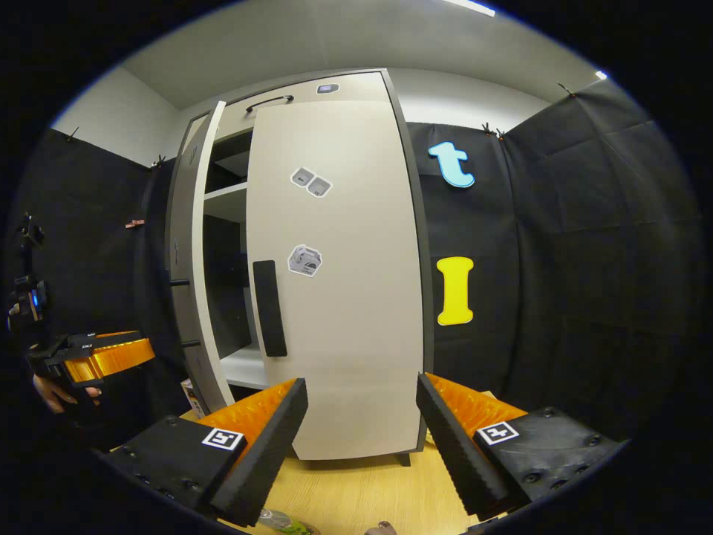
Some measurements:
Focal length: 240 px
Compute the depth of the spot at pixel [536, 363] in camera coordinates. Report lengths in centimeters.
73.5
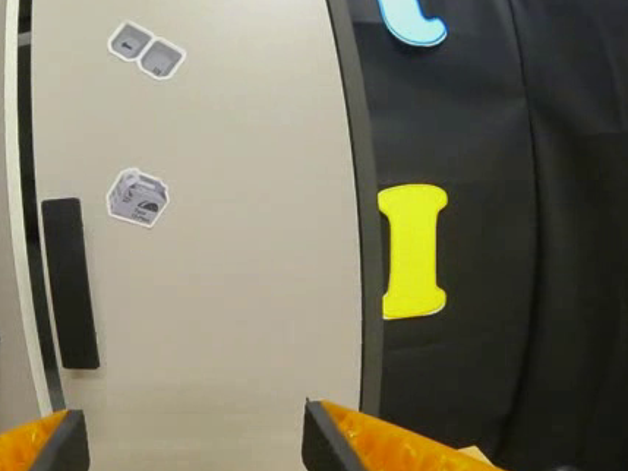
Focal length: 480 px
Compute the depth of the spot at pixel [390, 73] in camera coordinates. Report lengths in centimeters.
96.2
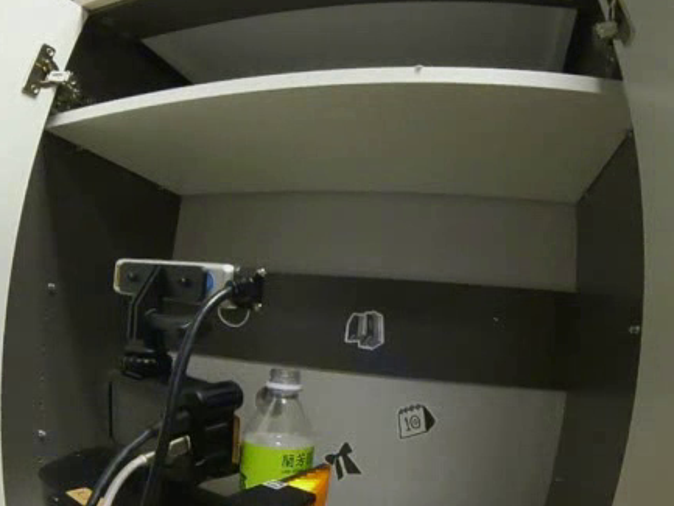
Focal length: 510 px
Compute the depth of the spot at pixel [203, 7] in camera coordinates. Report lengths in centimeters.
43.5
